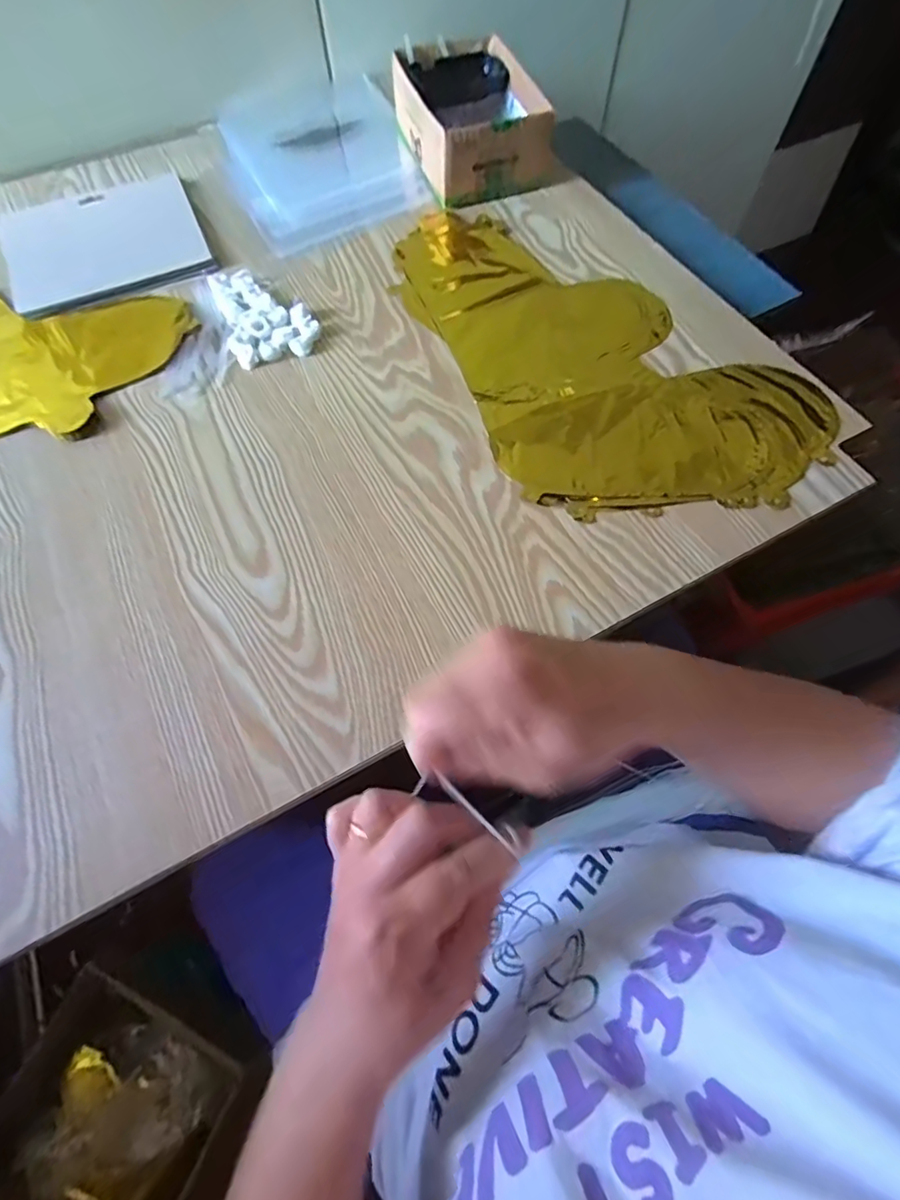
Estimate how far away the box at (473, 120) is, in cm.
59.2
